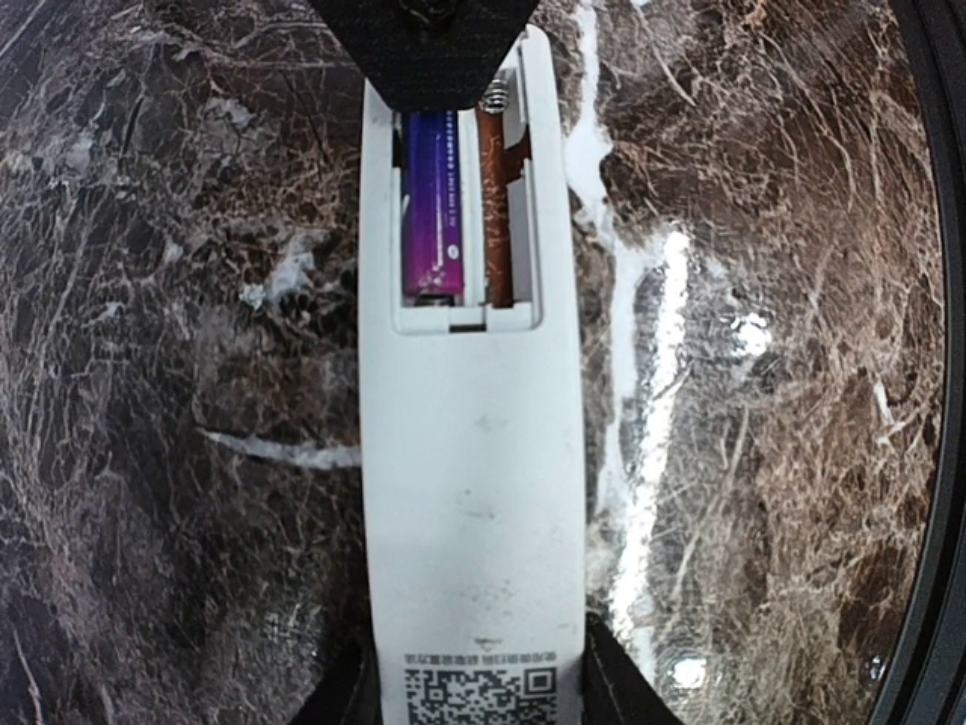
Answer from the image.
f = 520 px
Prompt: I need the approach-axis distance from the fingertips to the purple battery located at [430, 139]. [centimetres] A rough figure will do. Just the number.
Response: 3

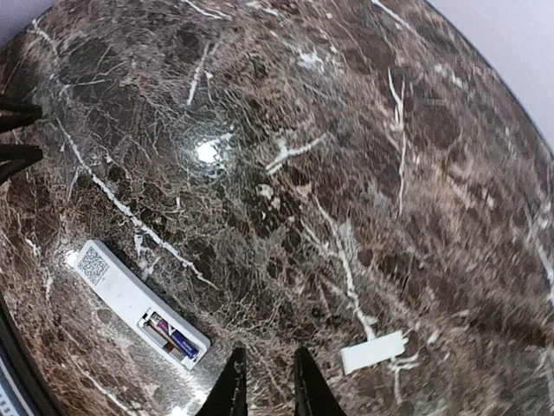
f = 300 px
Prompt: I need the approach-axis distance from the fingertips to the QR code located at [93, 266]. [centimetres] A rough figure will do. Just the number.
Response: 13

